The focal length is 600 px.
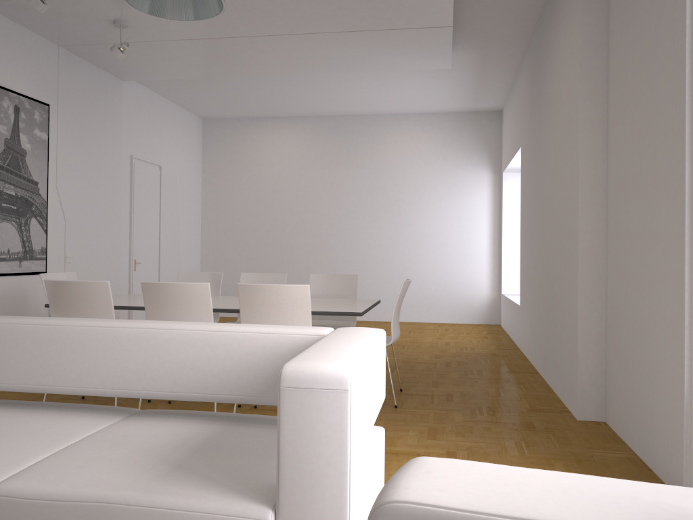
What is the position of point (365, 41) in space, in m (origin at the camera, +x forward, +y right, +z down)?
(6.21, 0.20, -2.13)

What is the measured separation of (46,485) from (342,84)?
748 cm

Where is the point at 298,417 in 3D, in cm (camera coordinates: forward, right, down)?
(141, -11, 40)

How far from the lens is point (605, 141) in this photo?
4.11 m

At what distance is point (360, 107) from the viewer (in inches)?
384

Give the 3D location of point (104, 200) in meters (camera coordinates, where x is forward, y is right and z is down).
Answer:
(7.34, -2.96, -0.57)

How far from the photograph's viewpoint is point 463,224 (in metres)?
9.92

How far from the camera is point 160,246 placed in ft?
29.8

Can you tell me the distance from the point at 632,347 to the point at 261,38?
457 cm

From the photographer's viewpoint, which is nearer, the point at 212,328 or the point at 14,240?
the point at 212,328

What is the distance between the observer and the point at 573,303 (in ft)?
14.0

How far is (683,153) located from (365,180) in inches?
297

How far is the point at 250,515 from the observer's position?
142 centimetres

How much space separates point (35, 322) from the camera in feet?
7.41

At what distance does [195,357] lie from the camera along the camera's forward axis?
6.95 feet

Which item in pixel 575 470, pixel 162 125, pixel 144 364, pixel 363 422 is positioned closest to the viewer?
pixel 363 422

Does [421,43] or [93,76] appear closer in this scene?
[421,43]

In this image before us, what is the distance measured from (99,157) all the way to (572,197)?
5495 millimetres

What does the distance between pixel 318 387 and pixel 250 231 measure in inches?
365

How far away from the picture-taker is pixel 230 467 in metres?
1.67

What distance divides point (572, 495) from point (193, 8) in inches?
112

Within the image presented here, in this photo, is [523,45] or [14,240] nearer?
[14,240]

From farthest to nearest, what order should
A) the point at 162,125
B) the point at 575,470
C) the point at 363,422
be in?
1. the point at 162,125
2. the point at 575,470
3. the point at 363,422
